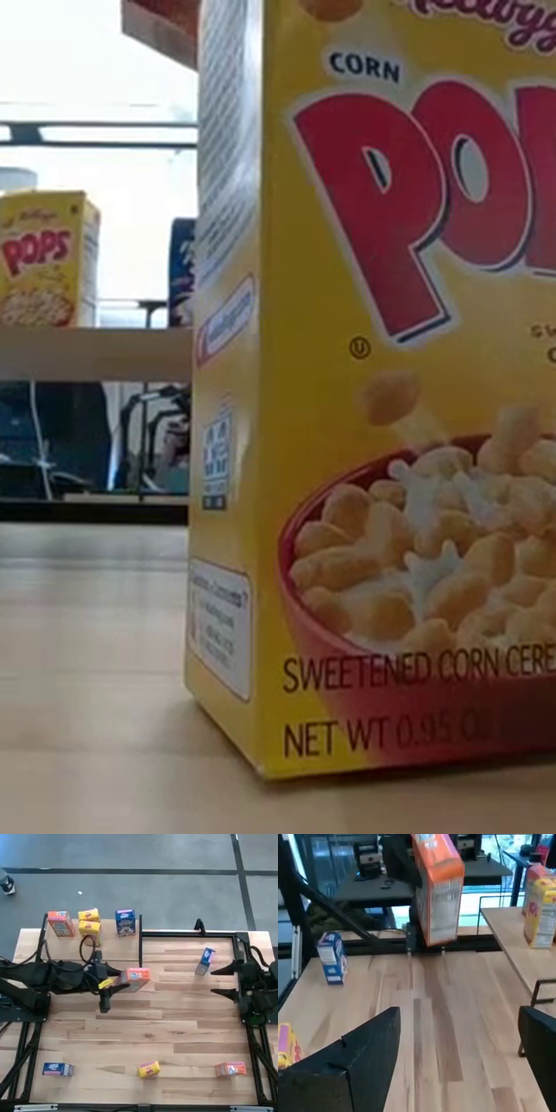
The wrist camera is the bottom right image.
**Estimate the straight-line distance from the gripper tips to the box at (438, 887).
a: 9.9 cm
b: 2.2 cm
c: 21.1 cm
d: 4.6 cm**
c

